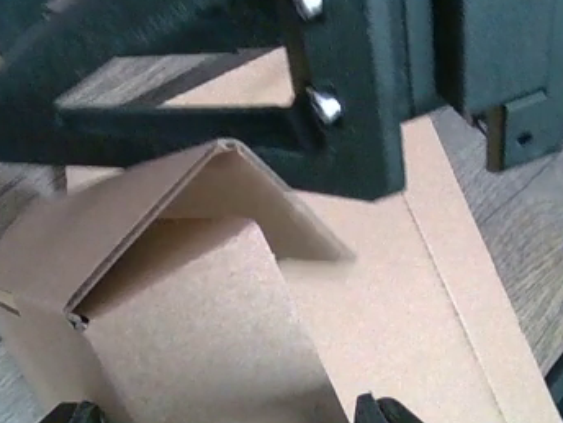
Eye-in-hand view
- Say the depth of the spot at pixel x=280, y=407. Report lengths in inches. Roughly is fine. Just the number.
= 4
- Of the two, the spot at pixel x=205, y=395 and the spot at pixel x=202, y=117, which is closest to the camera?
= spot at pixel x=205, y=395
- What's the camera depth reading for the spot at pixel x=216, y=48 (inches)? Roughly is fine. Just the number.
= 6
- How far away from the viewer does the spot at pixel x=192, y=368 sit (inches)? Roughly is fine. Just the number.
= 3
